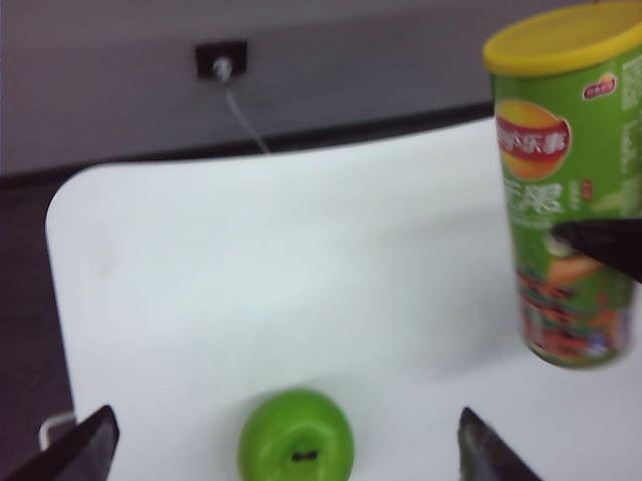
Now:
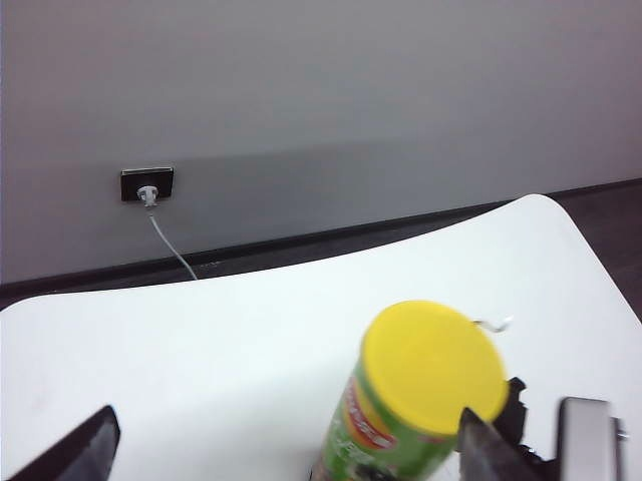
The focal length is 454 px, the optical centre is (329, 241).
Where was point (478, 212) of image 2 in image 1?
hidden
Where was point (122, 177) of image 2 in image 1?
[197, 52]
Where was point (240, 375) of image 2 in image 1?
[294, 259]
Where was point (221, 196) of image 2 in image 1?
[297, 73]
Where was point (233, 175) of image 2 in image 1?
[309, 48]
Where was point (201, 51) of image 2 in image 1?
out of view
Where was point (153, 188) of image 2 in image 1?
[228, 63]
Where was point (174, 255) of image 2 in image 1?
[252, 136]
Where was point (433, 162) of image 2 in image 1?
hidden
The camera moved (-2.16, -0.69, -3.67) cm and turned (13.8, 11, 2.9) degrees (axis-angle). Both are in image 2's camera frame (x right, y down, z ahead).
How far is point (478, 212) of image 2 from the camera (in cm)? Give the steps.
Same point in image 1: hidden, so can't triangulate
Estimated depth ≈ 154.4 cm
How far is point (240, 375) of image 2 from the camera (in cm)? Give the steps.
Same point in image 1: (294, 259)
Lens distortion: small
With the camera's turn undone = (294, 259) rotated by (-13.8, -11, -2.9) degrees = (204, 379)
Disparity in x = 204 - 240 = -36 px
Pixels from centre = 204 - 329 = -125 px
Depth = (focal length × move right - pixels from centre × move ahead) / disparity = (454 × (-2.16) - (-125) × (-3.67)) / (-36) = (-980.64 - 458.75) / (-36) = -1439.39 / (-36) = 40.0 cm
